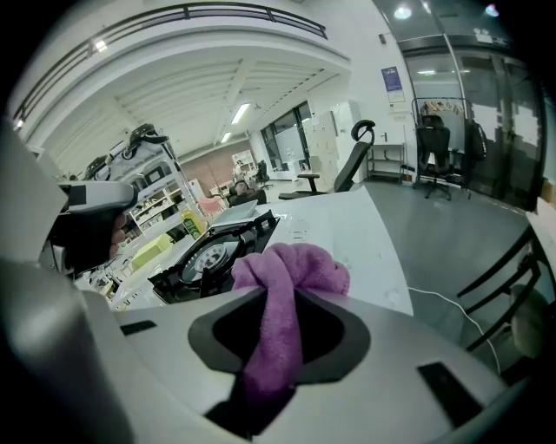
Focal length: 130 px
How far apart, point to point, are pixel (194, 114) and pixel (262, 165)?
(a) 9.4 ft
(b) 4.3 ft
(a) 9.4 ft
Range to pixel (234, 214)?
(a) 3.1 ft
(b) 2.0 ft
(b) 2.0 ft
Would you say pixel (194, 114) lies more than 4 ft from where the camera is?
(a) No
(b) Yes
(b) Yes
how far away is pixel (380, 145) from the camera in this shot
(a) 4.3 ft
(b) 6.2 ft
(b) 6.2 ft
